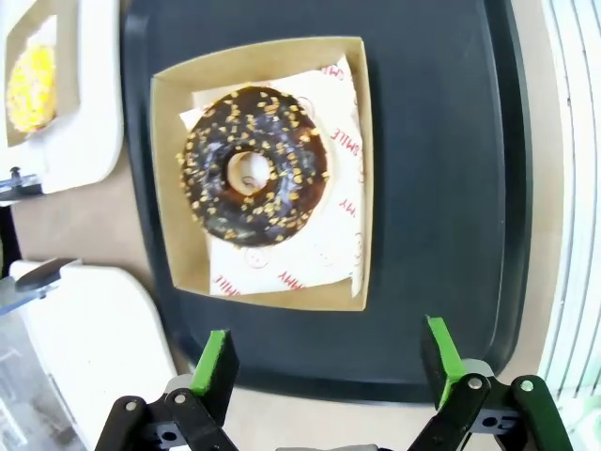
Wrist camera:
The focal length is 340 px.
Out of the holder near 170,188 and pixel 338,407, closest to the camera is the holder near 170,188.
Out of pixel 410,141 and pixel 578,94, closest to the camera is pixel 410,141.
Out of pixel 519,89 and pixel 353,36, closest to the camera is pixel 519,89.
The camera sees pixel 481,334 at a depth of 197 mm.
